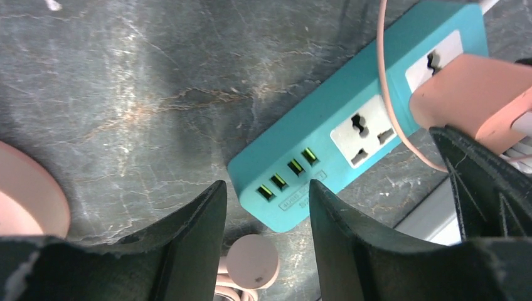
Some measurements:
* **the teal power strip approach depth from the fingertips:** 0.4 in
